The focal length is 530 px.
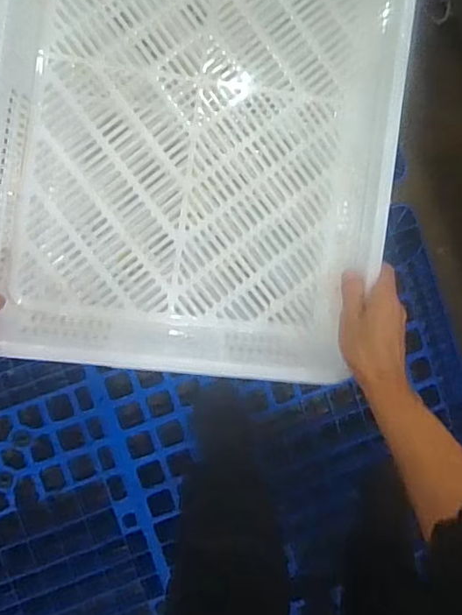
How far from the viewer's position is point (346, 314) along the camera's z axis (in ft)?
1.78

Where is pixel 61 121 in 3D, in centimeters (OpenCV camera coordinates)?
(-18.6, -20.9, 55.5)

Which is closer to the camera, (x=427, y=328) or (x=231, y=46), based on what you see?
(x=231, y=46)

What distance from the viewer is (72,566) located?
1.18 meters

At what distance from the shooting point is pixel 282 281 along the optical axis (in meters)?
0.64

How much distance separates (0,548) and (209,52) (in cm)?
103.6

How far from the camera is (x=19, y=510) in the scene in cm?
114.4

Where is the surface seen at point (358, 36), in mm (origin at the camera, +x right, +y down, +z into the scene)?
(153, -322, 572)

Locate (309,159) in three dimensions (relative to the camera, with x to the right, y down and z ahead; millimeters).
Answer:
(95, -181, 607)

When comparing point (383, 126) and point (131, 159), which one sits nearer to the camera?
point (383, 126)

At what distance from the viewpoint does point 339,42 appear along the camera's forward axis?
22.61 inches

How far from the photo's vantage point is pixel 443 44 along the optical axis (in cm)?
107.3

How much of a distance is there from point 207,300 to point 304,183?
0.588ft

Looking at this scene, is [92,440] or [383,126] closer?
[383,126]

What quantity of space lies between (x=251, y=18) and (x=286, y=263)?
11.39 inches

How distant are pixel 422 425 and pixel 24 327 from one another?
15.19 inches

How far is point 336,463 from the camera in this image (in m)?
1.18

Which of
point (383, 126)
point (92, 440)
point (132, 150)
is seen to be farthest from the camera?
point (92, 440)

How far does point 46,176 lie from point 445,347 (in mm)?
904

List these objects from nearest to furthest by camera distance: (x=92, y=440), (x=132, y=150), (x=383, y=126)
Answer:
(x=383, y=126)
(x=132, y=150)
(x=92, y=440)

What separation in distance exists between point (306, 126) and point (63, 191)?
0.947 ft

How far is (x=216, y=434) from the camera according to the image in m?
1.14

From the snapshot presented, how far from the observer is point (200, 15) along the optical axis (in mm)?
545
